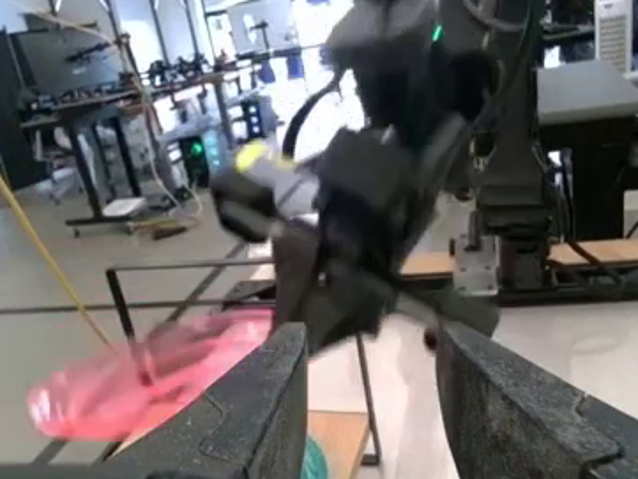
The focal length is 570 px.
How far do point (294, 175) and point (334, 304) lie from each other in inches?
3.17

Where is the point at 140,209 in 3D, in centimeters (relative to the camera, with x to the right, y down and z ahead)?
(-136.3, -22.8, 439.2)

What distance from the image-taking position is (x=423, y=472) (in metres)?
0.440

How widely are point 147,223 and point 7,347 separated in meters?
1.538

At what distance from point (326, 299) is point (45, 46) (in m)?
4.362

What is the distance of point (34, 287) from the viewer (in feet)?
11.273

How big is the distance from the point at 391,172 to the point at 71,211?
16.715 feet

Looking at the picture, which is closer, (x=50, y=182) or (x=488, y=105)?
(x=488, y=105)

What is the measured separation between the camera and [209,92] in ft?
16.622

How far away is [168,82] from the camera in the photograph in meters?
4.895

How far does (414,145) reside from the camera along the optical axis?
35.0 centimetres

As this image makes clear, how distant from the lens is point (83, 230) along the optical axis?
4427 millimetres

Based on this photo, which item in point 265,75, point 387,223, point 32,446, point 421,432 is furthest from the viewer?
point 265,75

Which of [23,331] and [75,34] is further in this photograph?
[75,34]

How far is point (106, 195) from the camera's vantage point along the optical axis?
4.638 meters

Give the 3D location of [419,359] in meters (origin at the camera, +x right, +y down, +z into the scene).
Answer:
(0.104, 0.124, 0.585)

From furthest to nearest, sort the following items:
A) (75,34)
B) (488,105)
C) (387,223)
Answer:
(75,34) > (488,105) > (387,223)

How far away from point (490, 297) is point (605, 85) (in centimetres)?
57.1

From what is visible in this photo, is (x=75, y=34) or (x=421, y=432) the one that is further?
(x=75, y=34)

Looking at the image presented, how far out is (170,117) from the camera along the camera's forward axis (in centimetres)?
492.8

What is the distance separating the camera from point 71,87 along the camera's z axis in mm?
4150

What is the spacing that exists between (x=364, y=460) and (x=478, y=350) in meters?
0.408

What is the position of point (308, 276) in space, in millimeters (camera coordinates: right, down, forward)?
(-6, 21, 321)
